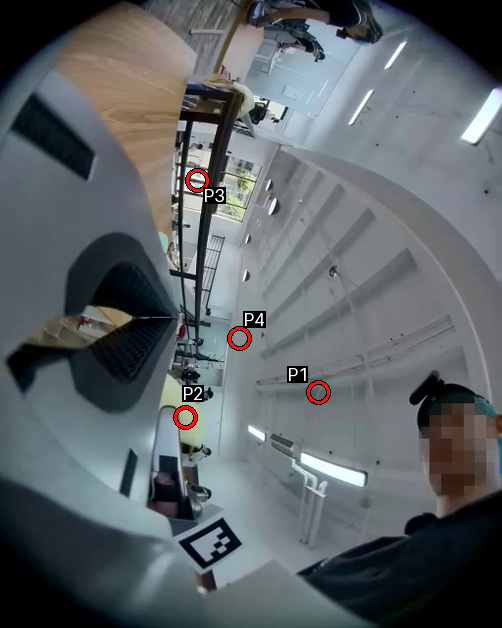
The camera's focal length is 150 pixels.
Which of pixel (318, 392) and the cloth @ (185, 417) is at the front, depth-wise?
cloth @ (185, 417)
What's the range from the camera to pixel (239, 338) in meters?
5.89
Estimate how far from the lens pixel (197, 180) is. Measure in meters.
5.48
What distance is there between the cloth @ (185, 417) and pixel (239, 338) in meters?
5.81
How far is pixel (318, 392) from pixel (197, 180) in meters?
9.34
